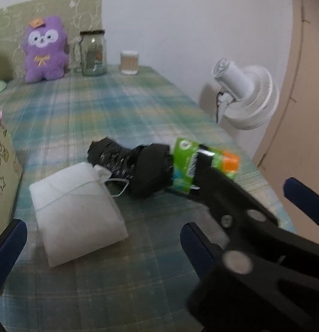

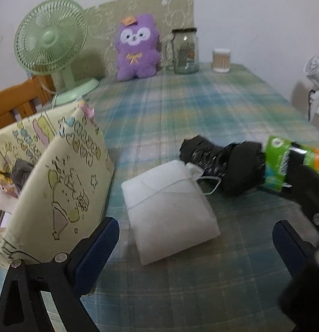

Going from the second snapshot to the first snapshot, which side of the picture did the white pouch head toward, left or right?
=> Left.
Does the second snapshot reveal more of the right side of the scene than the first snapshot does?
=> No.
